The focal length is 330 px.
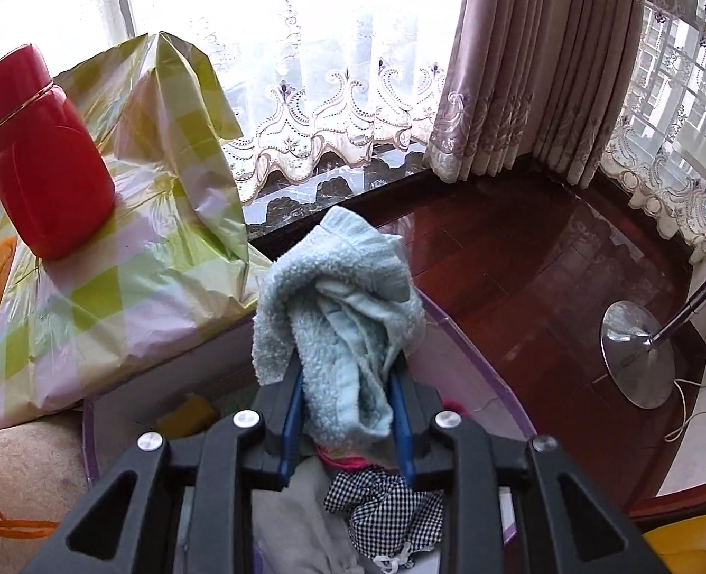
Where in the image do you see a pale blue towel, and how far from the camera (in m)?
(337, 327), 0.105 m

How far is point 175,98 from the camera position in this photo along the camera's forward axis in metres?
0.255

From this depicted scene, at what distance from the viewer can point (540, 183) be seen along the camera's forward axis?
1373mm

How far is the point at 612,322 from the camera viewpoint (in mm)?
883

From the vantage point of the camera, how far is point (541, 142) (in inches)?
50.87

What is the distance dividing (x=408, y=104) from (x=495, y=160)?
415 millimetres

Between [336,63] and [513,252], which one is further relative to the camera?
[513,252]

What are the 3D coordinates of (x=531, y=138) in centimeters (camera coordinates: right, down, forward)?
(86.0, -70.1, 127.3)

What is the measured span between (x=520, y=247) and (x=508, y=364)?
1.631ft

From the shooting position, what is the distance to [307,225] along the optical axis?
1.078 metres

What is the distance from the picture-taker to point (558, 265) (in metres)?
1.060

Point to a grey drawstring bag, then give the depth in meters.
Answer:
(306, 544), 0.200 meters

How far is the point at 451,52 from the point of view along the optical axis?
31.58 inches

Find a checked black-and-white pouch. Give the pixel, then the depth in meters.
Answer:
(390,518), 0.208 meters

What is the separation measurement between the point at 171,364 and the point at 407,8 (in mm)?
1066

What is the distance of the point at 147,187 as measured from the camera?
30.4 centimetres

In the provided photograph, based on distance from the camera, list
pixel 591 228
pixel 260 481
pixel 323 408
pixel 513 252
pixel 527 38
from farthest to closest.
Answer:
pixel 591 228 > pixel 513 252 > pixel 527 38 > pixel 323 408 > pixel 260 481

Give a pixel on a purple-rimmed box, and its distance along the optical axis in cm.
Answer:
(480, 364), 23.0 cm

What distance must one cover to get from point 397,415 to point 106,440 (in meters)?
0.267

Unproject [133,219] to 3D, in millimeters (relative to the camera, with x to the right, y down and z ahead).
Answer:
(-225, -68, 275)

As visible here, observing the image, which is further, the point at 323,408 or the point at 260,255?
the point at 260,255
